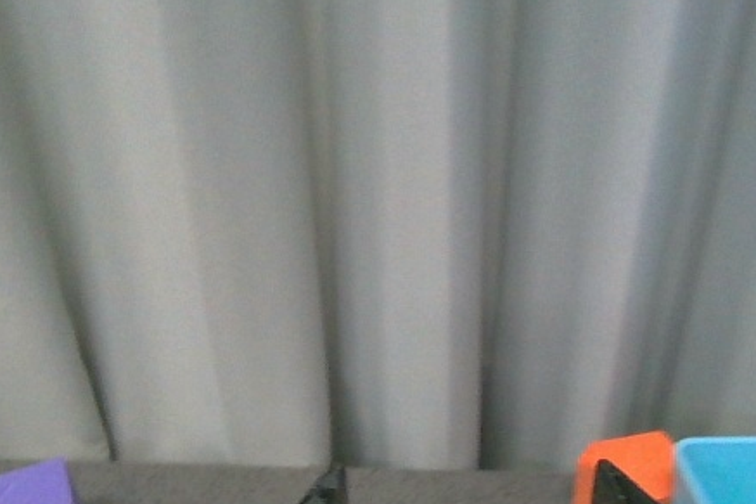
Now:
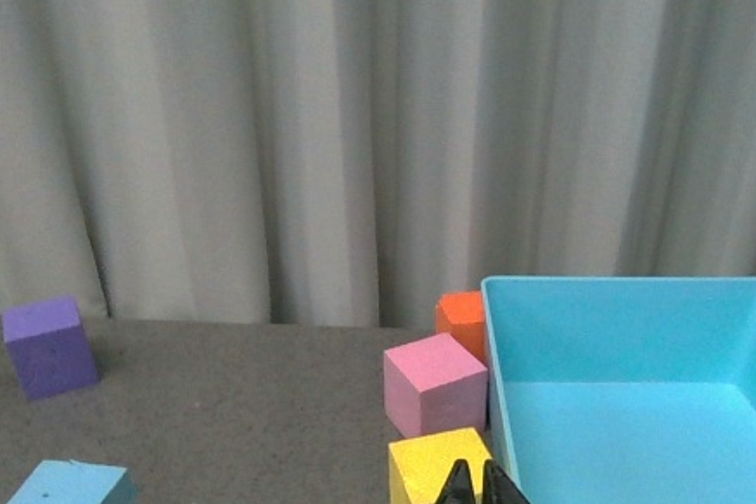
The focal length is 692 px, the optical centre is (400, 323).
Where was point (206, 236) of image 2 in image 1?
[247, 358]
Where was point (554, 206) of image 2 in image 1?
[715, 300]
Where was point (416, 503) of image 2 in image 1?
out of view
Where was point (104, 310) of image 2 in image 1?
[105, 451]
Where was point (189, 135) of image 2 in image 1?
[225, 228]
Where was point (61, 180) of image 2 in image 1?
[42, 290]
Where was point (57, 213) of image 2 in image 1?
[38, 334]
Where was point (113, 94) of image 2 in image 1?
[113, 170]
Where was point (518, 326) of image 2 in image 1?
[714, 499]
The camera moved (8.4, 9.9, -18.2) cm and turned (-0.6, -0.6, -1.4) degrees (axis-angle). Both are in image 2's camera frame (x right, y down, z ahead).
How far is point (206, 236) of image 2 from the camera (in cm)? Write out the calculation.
In image 1: (247, 358)
Lens distortion: small
With the camera's turn undone = (247, 358) rotated by (0.6, 0.6, 1.4) degrees = (254, 347)
Disparity in y = 347 - 236 = 111 px
Pixels from centre = 347 - 323 = 24 px
Depth = (focal length · move down - pixels from centre · move ahead) / disparity = (692 · 9.9 - 24 · (-18.2)) / 111 = (6850.8 - (-436.8)) / 111 = 7287.6 / 111 = 65.7 cm
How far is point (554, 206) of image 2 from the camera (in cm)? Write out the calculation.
In image 1: (715, 300)
Lens distortion: small
With the camera's turn undone = (715, 300) rotated by (0.6, 0.6, 1.4) degrees = (724, 300)
Disparity in x = 724 - 554 = 170 px
Pixels from centre = 724 - 400 = 324 px
Depth = (focal length · move right - pixels from centre · move ahead) / disparity = (692 · 8.4 - 324 · (-18.2)) / 170 = (5812.8 - (-5896.8)) / 170 = 11709.6 / 170 = 68.9 cm
